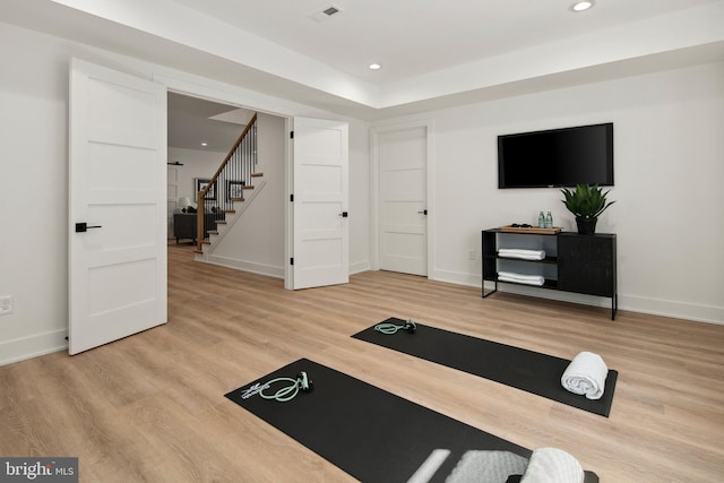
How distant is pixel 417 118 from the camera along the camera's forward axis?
517 cm

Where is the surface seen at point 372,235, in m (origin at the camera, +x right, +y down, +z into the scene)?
(0.17, -0.09, 5.81)

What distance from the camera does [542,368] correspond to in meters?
2.41

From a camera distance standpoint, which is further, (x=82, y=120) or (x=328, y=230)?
(x=328, y=230)

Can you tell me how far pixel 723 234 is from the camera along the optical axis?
10.8 ft

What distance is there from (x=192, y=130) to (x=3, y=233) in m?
6.12

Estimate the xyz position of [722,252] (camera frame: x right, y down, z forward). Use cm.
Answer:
(315, 10, 330)

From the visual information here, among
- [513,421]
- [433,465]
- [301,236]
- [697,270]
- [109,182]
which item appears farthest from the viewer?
[301,236]

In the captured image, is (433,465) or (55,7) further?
(55,7)

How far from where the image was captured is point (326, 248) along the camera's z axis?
4.84m

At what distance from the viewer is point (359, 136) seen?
5574 mm

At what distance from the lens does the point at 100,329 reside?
9.11ft

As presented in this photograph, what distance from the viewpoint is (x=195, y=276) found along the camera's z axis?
5.41 m

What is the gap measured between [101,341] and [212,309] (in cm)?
107

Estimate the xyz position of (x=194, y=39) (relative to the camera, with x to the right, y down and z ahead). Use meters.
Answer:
(-1.32, -1.59, 2.97)

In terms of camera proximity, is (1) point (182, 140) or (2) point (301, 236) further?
(1) point (182, 140)

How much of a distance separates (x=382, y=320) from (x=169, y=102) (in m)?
4.68

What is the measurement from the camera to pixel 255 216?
19.0 ft

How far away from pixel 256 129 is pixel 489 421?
5305 mm

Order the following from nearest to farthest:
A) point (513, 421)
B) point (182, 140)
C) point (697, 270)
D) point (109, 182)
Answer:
1. point (513, 421)
2. point (109, 182)
3. point (697, 270)
4. point (182, 140)

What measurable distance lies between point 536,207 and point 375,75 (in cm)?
243

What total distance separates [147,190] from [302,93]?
2.01 metres

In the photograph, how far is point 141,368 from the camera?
2.41 meters
